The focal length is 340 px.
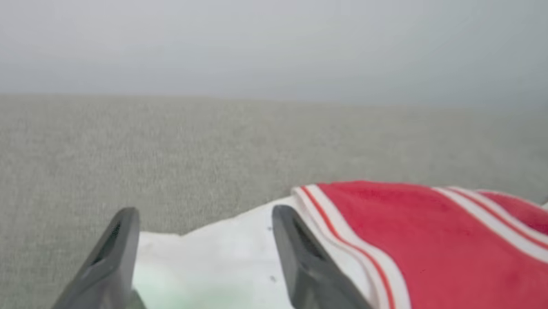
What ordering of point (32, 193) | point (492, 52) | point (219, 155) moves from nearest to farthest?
1. point (32, 193)
2. point (219, 155)
3. point (492, 52)

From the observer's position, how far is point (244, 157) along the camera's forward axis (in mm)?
281

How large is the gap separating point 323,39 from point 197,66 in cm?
14.0

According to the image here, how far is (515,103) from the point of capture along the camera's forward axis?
52.2 centimetres

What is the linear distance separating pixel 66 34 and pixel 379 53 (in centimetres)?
34.2

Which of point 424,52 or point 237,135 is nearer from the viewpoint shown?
point 237,135

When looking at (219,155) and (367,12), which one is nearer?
(219,155)

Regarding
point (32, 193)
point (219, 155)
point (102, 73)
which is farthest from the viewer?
point (102, 73)

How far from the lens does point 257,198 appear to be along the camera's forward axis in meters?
0.251

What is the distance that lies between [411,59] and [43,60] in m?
0.416

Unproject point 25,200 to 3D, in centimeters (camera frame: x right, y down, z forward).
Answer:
(-16.9, 3.1, 20.5)

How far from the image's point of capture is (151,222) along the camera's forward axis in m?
0.215

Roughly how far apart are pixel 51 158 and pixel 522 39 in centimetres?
52.4

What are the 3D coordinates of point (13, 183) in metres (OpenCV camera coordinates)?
(-0.185, 0.020, 0.212)

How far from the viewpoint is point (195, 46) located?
1.177 feet

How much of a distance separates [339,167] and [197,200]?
12.4 centimetres

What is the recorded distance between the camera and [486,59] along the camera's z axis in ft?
1.503

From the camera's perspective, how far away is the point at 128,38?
33.5 centimetres

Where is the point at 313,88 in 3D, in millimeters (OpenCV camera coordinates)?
(46, -79, 430)

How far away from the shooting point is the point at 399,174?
0.307m

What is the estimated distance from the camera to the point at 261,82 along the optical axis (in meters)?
0.406

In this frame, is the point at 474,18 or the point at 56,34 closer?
the point at 56,34

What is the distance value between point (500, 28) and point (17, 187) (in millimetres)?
516
